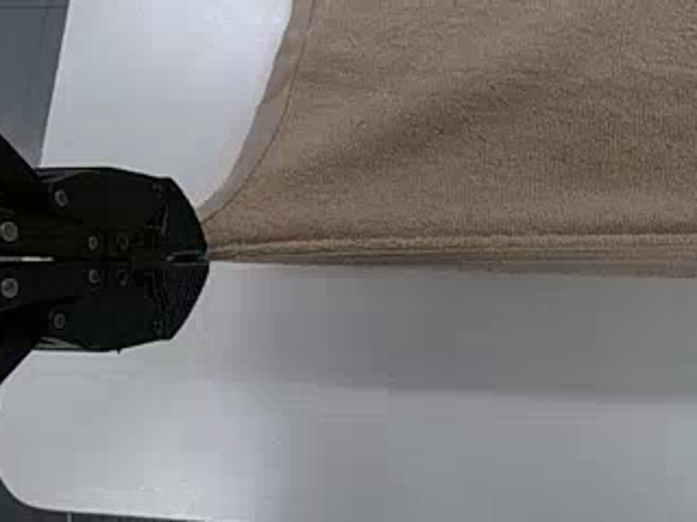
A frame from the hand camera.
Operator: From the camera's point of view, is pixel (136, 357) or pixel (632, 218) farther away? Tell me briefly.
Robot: Between pixel (632, 218) and pixel (136, 357), the greater distance from the camera belongs to pixel (136, 357).
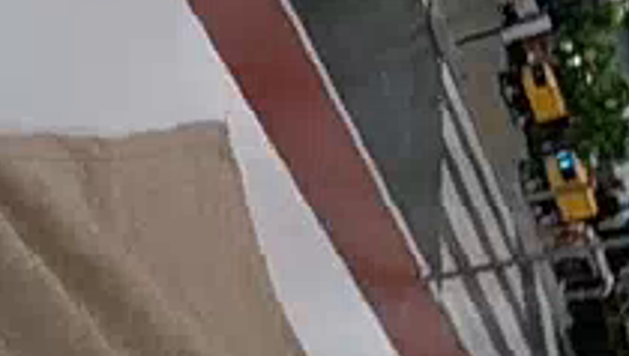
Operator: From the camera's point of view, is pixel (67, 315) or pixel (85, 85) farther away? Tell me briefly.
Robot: Between pixel (85, 85) and pixel (67, 315), the greater distance from the camera belongs to pixel (85, 85).
